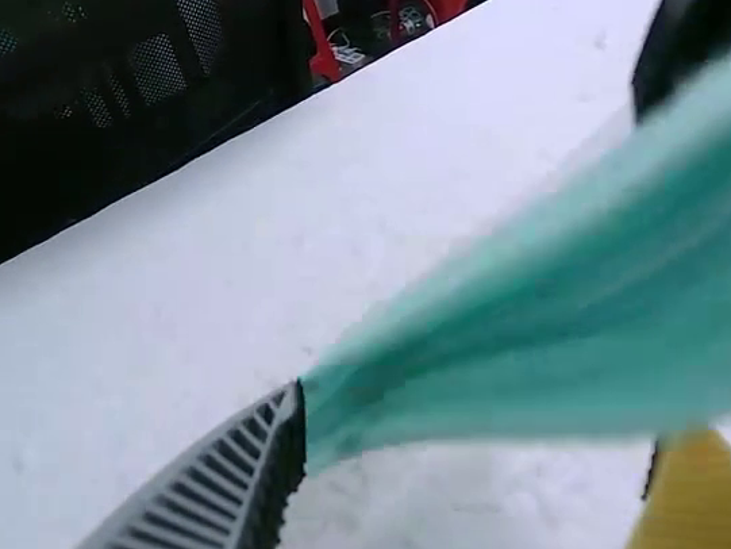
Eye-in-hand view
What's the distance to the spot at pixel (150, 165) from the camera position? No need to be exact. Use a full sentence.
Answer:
The range from the camera to the spot at pixel (150, 165) is 64 cm.
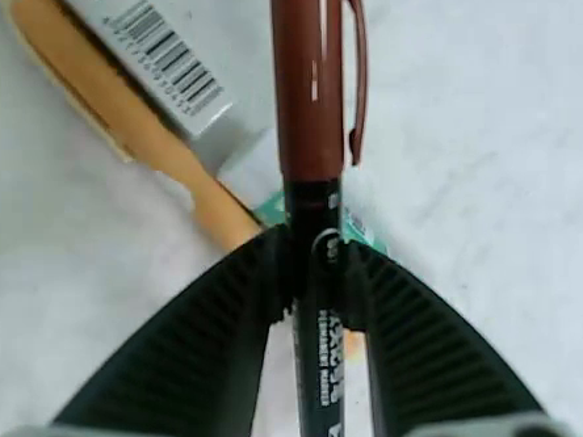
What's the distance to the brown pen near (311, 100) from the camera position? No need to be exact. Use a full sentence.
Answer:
The range from the camera to the brown pen near (311, 100) is 11 cm.
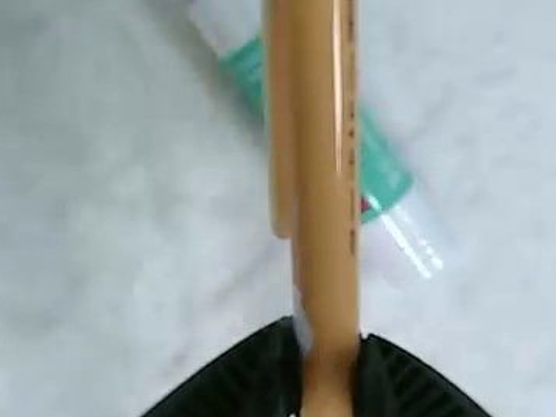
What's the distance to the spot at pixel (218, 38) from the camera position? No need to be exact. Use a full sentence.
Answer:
The range from the camera to the spot at pixel (218, 38) is 18 cm.
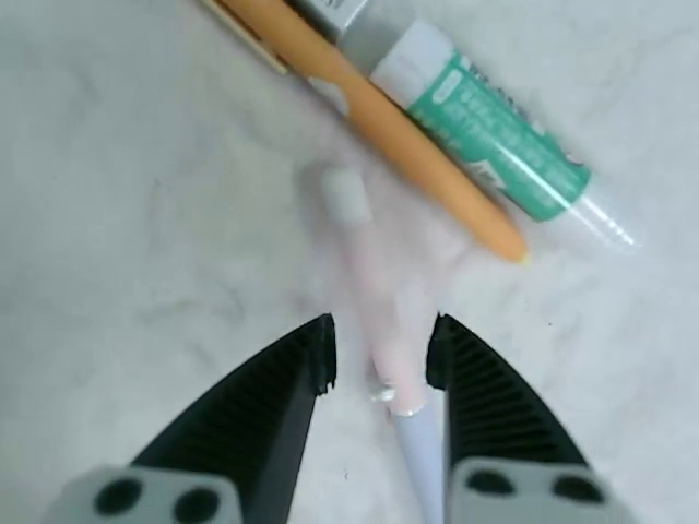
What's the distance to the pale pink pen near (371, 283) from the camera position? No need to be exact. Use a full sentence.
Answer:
The range from the camera to the pale pink pen near (371, 283) is 14 cm.
